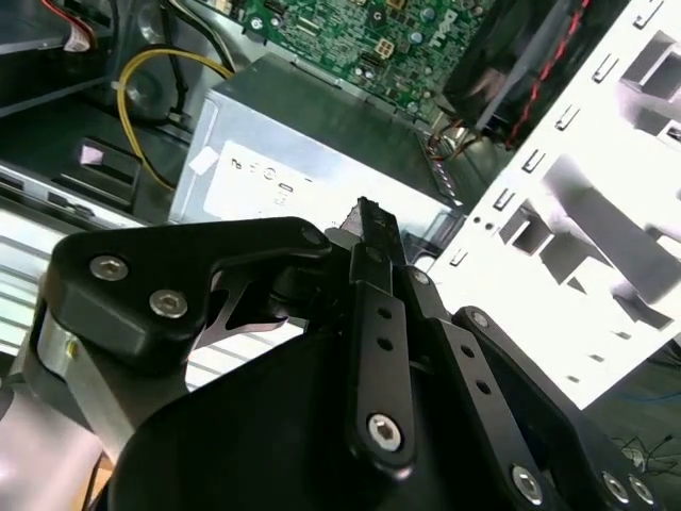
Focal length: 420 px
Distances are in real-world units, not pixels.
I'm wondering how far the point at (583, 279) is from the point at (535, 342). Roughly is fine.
Looks like 10 cm.
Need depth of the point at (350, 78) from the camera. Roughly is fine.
It's 32 cm away.
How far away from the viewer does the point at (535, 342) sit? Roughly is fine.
47 cm from the camera.
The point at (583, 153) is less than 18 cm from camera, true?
No.
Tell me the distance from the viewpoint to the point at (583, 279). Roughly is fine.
It's about 42 cm away.
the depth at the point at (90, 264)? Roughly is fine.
It's 8 cm away.
